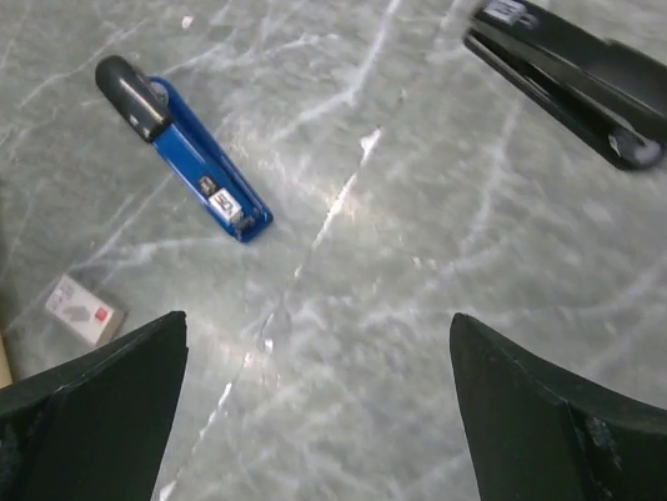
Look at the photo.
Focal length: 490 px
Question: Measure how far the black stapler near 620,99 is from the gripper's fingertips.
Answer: 0.231 metres

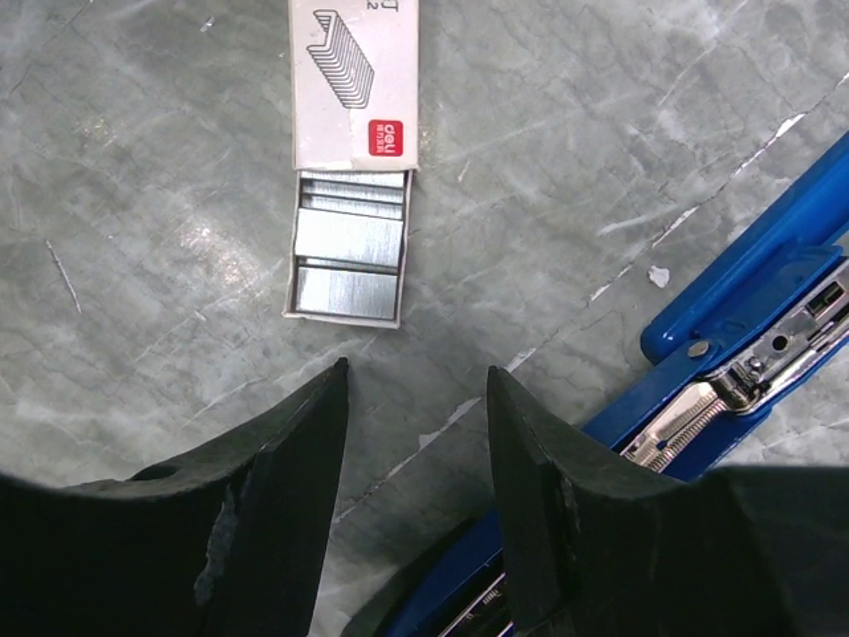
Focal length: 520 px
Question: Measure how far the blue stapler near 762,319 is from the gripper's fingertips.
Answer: 0.091 metres

